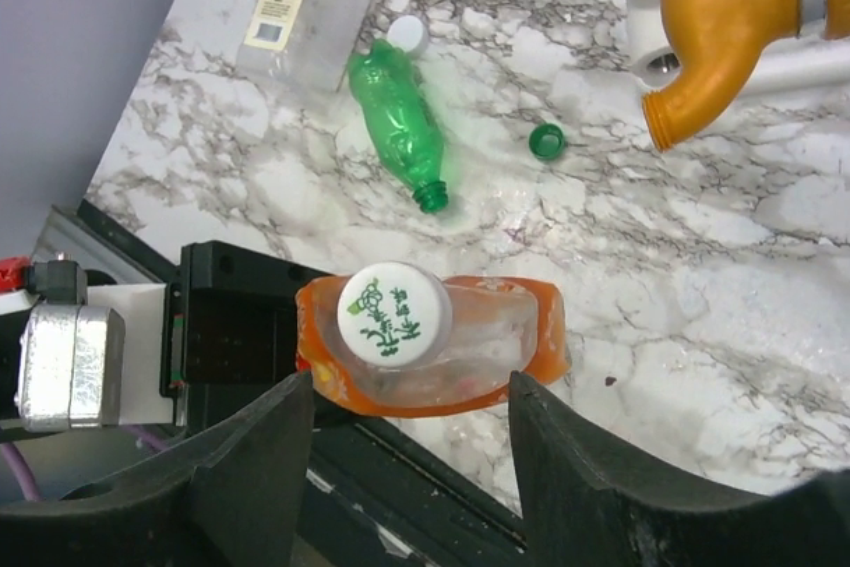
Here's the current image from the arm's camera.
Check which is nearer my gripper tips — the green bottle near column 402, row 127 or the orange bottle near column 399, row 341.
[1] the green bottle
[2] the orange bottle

[2]

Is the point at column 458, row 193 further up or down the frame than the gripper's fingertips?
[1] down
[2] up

[2]

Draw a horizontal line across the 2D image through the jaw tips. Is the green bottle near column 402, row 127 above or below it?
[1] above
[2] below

[1]

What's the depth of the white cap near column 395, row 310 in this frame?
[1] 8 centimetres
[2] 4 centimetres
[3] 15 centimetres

[3]

